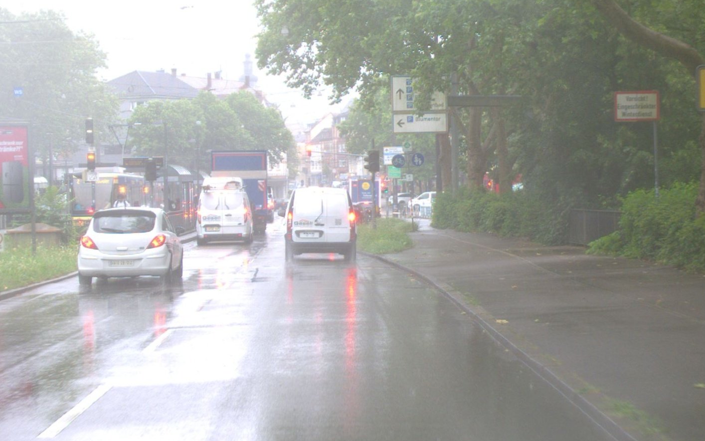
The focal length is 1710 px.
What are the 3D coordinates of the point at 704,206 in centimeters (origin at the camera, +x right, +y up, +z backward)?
(651, 25, -3159)

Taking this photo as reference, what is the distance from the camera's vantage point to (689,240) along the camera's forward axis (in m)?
31.8

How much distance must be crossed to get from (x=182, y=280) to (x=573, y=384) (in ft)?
58.2

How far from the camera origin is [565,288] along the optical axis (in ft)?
82.4

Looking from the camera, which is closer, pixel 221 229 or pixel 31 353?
pixel 31 353

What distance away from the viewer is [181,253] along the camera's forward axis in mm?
30780

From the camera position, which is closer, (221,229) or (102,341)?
(102,341)

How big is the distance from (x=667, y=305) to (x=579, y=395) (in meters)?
8.63

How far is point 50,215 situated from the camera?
44.0 m

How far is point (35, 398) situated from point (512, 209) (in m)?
27.6

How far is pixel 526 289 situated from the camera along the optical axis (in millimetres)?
26684

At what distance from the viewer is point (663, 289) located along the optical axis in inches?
983

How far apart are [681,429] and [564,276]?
1441 cm

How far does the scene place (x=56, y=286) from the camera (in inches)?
1196

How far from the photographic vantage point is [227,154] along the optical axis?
77.9 meters

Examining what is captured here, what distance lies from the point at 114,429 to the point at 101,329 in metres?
19.3

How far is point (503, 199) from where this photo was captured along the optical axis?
209ft

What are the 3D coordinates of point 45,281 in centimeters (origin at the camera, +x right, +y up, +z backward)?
(-546, -107, -3047)

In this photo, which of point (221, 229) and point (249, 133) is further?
point (249, 133)

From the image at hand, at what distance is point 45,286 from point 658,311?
12.4 metres

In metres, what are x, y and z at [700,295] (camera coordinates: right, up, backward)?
(5.02, -1.07, -24.60)

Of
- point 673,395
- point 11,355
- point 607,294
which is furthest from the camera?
point 11,355

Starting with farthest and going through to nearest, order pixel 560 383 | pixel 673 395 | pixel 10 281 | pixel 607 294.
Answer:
1. pixel 10 281
2. pixel 607 294
3. pixel 560 383
4. pixel 673 395
